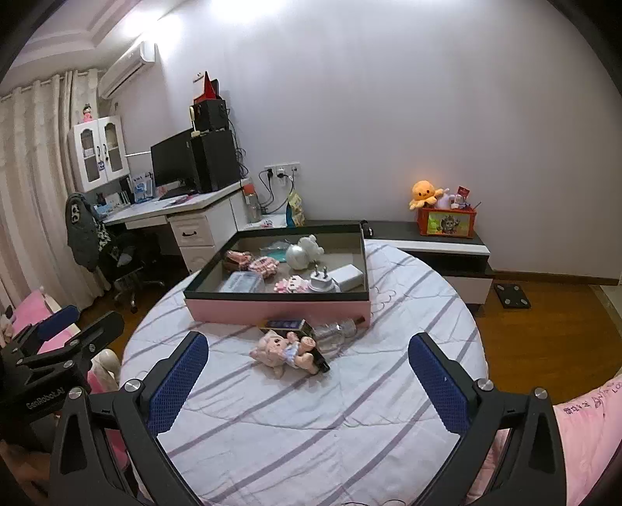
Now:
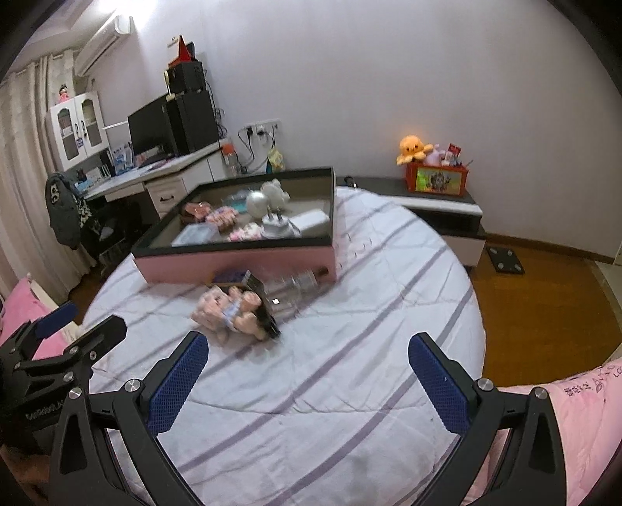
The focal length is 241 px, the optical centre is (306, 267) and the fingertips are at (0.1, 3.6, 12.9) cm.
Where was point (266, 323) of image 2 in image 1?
[320, 361]
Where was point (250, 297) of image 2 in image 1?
[307, 341]
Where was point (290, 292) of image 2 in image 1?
[335, 336]
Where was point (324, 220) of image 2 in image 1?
[358, 276]
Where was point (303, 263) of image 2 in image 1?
[345, 313]
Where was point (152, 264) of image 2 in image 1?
[203, 305]
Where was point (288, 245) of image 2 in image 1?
[333, 298]
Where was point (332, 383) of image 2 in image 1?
[372, 404]
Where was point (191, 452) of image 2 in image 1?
[259, 464]
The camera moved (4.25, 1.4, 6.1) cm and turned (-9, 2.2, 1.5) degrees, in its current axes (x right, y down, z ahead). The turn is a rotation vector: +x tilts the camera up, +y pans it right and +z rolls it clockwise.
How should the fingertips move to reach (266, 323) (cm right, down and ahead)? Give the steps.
Same point in image 1: (320, 361)
Lens distortion: small
Corrected for the turn = (320, 361) rotated by (9, -2.2, -1.5) degrees = (312, 319)
Disparity in x = 312 - 266 = 46 px
Pixels from centre = 312 - 306 = 6 px
Depth = (focal length * move right - pixels from centre * move ahead) / disparity = (241 * 4.25 - 6 * 6.1) / 46 = (1024.25 - 36.6) / 46 = 987.65 / 46 = 21.5 cm
Right of the camera ~ -3.7 cm
Down from the camera ~ 5.1 cm
From the fingertips = (right, down, depth) - fingertips = (-3.7, 5.1, 21.5) - (0.1, 3.6, 12.9) = (-3.8, 1.5, 8.6) cm
Between the fingers? no
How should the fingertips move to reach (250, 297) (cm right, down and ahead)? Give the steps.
Same point in image 1: (307, 341)
Lens distortion: small
Corrected for the turn = (307, 341) rotated by (9, -2.2, -1.5) degrees = (299, 301)
Disparity in x = 299 - 250 = 49 px
Pixels from centre = 299 - 306 = -7 px
Depth = (focal length * move right - pixels from centre * move ahead) / disparity = (241 * 4.25 - (-7) * 6.1) / 49 = (1024.25 - (-42.7)) / 49 = 1066.95 / 49 = 21.8 cm
Right of the camera ~ -5.2 cm
Down from the camera ~ 2.8 cm
From the fingertips = (right, down, depth) - fingertips = (-5.2, 2.8, 21.8) - (0.1, 3.6, 12.9) = (-5.3, -0.8, 8.9) cm
Between the fingers? no
